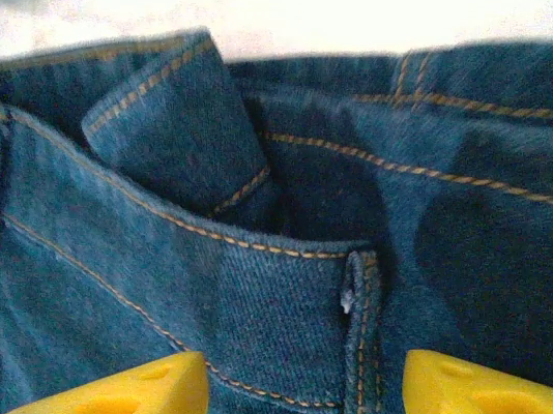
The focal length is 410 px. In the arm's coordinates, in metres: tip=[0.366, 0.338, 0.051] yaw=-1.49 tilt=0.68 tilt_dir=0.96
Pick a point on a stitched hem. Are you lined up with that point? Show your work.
Stitched hem: pixel (10, 220)
Where the gripper would land if it went straight down: (304, 373)
Error right in the picture: about -0.123 m
Error up in the picture: about 0.034 m
Picture right, in the arm's axes = (cos(yaw), sin(yaw)) = (cos(-1.49), sin(-1.49)) = (0.081, -0.997)
Picture up, in the arm's axes = (-sin(yaw), cos(yaw)) = (0.997, 0.081)
Move = error right * picture right + error up * picture up = -0.123 * (0.081, -0.997) + 0.034 * (0.997, 0.081) = (0.024, 0.125) m
New position = tip + move = (0.366, 0.338) + (0.024, 0.125) = (0.390, 0.463) m
Length of the move = sqrt(0.024^2 + 0.125^2) = 0.127 m
Lined up (within 0.02 m)? 0.127 >= 0.02, so no
